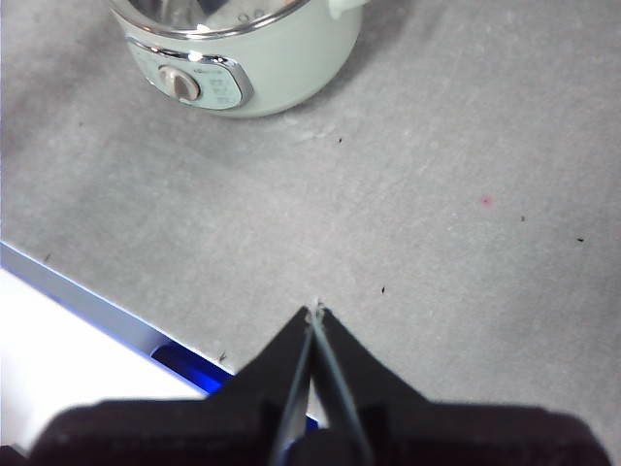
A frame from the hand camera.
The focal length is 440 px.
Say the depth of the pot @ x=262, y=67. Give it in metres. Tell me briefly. Roughly 0.39 meters from the viewpoint.
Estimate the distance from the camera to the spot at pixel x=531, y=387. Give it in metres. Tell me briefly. About 0.37 meters from the camera.
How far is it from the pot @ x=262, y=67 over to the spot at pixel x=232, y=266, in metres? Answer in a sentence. It's about 0.19 meters.
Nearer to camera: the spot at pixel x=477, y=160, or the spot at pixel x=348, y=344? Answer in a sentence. The closer one is the spot at pixel x=348, y=344.
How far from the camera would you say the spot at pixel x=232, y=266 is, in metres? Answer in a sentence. It's roughly 0.43 meters from the lens.
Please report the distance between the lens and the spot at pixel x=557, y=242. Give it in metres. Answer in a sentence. It's 0.40 meters away.
